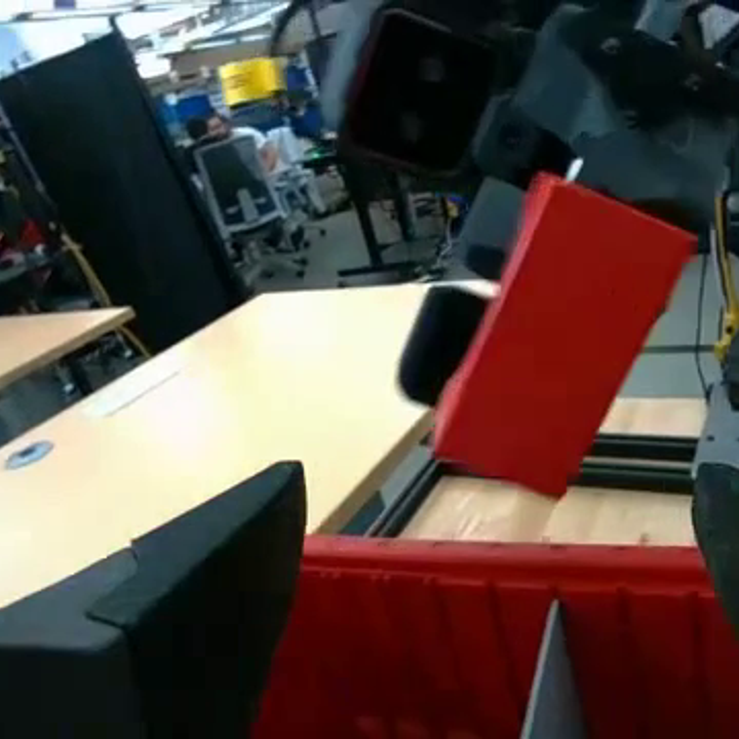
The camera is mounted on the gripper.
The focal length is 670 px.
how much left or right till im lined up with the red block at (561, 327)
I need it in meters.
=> My estimate is 0.012 meters right.
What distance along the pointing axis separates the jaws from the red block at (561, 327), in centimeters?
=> I'd say 2.4 centimeters.
